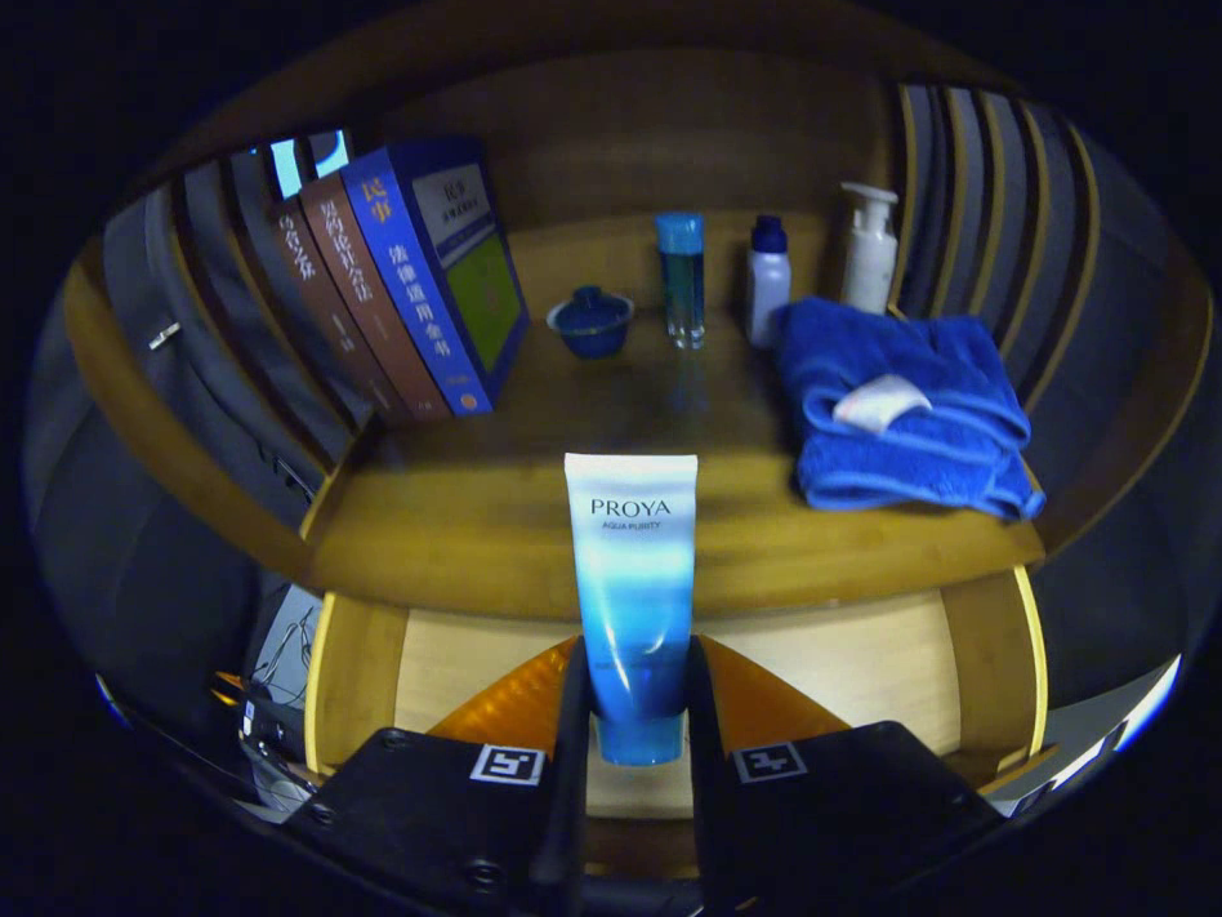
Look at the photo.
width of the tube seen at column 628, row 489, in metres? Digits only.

0.036

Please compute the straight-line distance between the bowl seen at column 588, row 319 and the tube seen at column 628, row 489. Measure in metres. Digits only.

0.271

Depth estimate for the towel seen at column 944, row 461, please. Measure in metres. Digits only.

0.197

